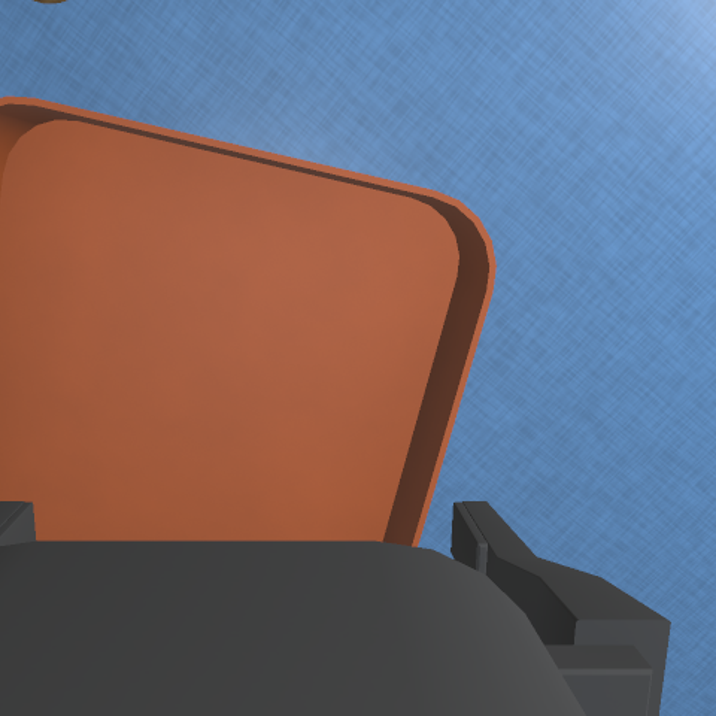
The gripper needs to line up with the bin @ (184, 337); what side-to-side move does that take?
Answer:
It's 3.9 centimeters left.
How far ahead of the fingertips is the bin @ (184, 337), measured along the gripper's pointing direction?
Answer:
I'd say 16.7 centimeters.
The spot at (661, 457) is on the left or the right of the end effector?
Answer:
From what I can see, right.
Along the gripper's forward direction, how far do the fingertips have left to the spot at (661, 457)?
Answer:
Roughly 16.9 centimeters ahead of the tips.
